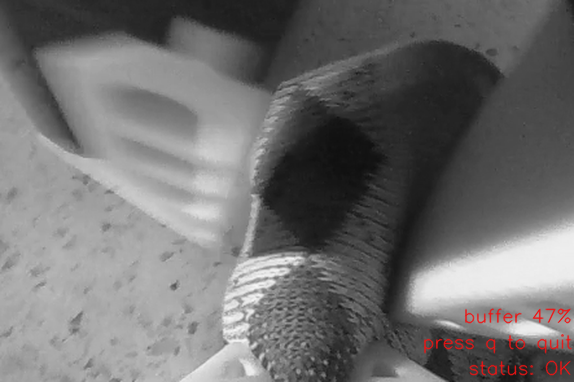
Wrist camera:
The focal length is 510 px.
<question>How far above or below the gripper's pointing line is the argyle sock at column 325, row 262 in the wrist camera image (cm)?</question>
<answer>up by 2.3</answer>
